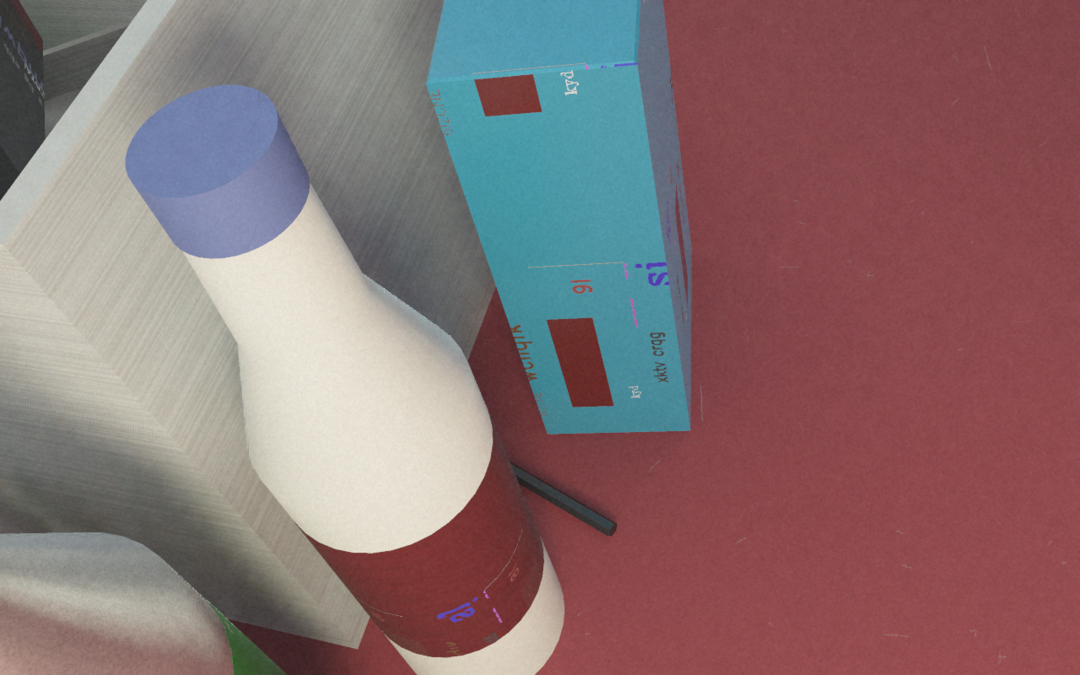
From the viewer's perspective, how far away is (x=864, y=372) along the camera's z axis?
41.6 centimetres

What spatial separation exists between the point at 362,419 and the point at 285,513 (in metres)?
0.096

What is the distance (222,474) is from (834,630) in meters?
0.203

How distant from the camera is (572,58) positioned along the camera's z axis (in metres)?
0.279

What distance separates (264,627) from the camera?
0.399 meters

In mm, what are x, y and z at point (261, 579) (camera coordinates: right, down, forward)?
(-89, 78, 350)

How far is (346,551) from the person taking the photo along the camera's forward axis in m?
0.280

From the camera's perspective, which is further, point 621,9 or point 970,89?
point 970,89

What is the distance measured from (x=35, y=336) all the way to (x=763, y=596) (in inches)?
9.62

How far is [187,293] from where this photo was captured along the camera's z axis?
271mm

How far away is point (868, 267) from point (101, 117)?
0.310 metres

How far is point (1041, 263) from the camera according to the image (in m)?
0.430

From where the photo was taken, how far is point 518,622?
339 millimetres

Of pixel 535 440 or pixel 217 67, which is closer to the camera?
pixel 217 67

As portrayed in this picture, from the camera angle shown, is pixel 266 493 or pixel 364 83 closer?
pixel 266 493

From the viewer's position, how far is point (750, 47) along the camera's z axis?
21.13 inches

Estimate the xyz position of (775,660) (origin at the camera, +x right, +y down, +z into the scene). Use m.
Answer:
(0.077, 0.106, 0.358)

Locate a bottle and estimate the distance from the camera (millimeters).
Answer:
[352,397], 244 millimeters
